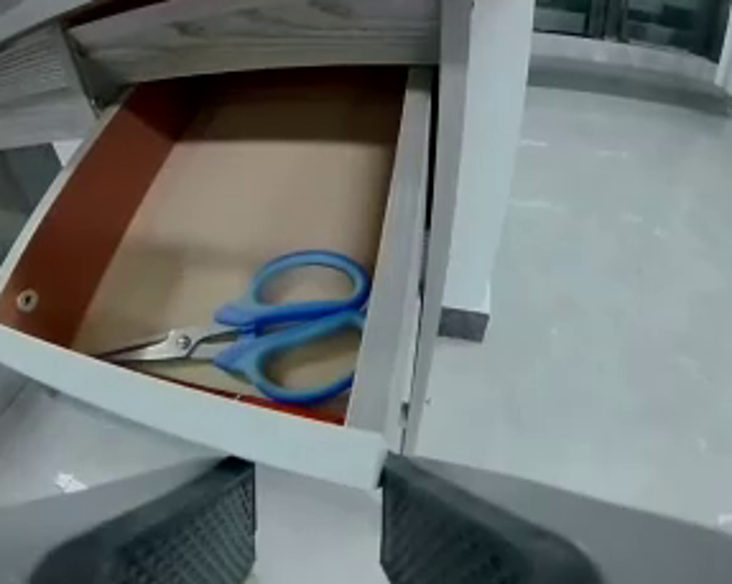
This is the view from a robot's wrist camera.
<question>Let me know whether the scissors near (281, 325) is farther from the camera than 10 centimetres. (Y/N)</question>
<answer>Y</answer>
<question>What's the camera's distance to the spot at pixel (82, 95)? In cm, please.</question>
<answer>17.6 centimetres</answer>
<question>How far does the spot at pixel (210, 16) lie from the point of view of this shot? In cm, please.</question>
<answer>14.8 centimetres</answer>
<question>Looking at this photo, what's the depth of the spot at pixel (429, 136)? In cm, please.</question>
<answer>15.1 centimetres</answer>
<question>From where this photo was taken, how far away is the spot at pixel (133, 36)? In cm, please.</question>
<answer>15.9 centimetres</answer>
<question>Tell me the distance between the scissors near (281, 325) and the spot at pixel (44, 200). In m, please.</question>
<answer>0.146 metres</answer>
